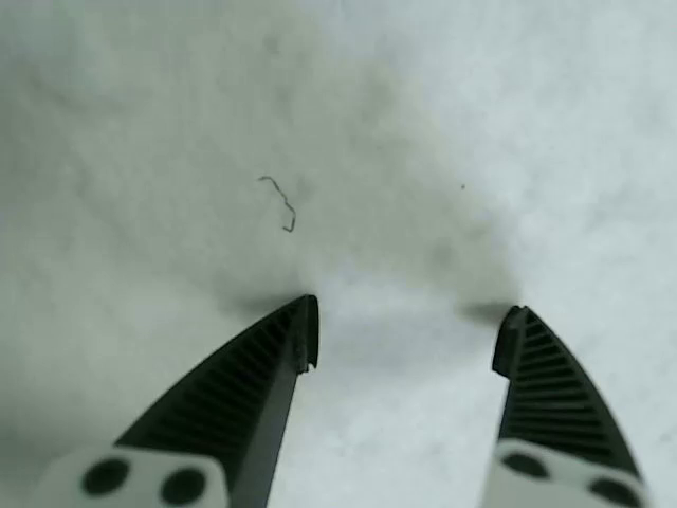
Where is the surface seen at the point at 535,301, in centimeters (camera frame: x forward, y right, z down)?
(12.3, 4.8, 1.2)

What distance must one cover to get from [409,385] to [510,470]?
0.185 ft

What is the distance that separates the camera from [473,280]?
121 mm

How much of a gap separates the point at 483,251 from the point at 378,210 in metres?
0.029

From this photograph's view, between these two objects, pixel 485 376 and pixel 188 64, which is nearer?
pixel 188 64

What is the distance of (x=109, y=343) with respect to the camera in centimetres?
12.6

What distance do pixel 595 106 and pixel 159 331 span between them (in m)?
0.118

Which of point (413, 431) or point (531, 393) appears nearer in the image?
point (531, 393)

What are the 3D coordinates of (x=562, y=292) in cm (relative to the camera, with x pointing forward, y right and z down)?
(12.2, 5.5, 1.0)

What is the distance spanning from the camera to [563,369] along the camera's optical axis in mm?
101

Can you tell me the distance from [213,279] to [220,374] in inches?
1.30

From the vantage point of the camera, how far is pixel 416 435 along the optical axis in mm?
139

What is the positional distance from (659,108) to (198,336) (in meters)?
0.123

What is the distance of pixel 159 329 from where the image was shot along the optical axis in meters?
0.124

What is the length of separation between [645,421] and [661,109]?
0.088 meters

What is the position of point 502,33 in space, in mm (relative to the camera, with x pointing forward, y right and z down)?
(100, 32, -46)

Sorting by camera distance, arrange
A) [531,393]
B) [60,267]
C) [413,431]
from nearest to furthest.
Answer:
[531,393], [60,267], [413,431]

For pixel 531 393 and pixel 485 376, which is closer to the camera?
pixel 531 393

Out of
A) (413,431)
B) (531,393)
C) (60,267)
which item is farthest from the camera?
(413,431)

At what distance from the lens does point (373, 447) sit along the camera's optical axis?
0.459ft

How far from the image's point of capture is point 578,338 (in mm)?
127

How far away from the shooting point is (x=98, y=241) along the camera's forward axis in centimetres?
11.5

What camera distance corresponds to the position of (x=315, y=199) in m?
0.112
